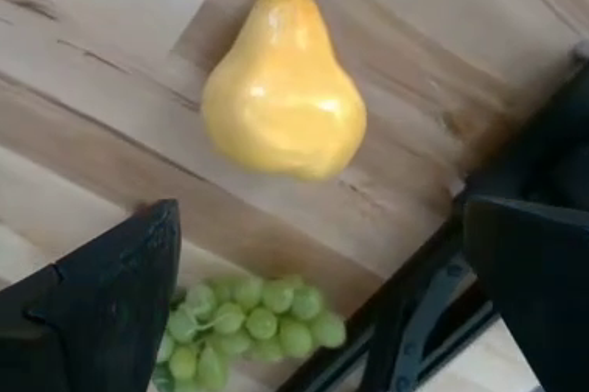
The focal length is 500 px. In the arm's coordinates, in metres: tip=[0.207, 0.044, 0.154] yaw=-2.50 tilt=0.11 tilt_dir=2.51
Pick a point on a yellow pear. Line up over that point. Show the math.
Yellow pear: pixel (285, 108)
Going straight down, the gripper lands at: (294, 52)
Error right in the image ≈ -0.005 m
Error up in the image ≈ -0.021 m
Image right, in the arm's axes = (cos(yaw), sin(yaw)) = (cos(-2.50), sin(-2.50)) = (-0.801, -0.598)
Image up, in the arm's axes = (-sin(yaw), cos(yaw)) = (0.598, -0.801)
Move = error right * image right + error up * image up = -0.005 * (-0.801, -0.598) + (-0.021) * (0.598, -0.801) = (-0.009, 0.020) m
Target = tip + move = (0.207, 0.044) + (-0.009, 0.020) = (0.198, 0.064) m
Distance to move = sqrt((-0.009)^2 + 0.020^2) = 0.022 m
Lined up already (within 0.02 m)? 0.022 >= 0.02, so no
